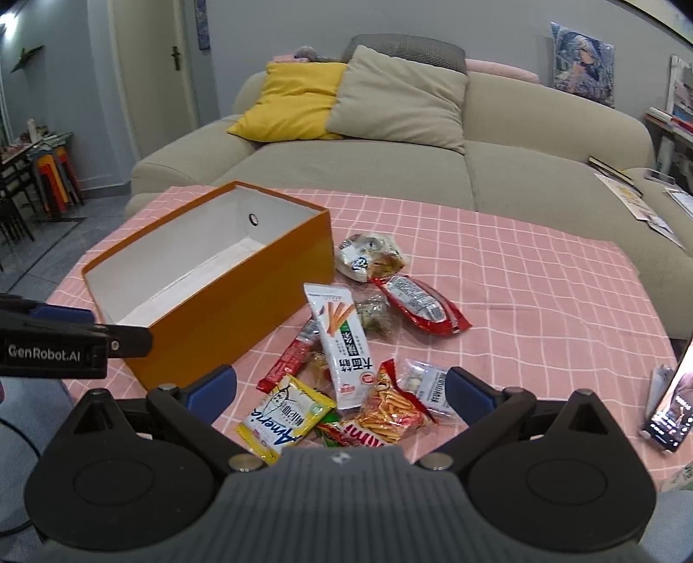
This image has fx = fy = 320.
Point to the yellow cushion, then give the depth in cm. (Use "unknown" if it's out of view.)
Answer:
<295, 100>, 100.7 cm
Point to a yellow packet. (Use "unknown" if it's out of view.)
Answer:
<286, 416>
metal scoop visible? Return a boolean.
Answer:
false
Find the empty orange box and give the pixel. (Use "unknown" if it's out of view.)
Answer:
<234, 312>
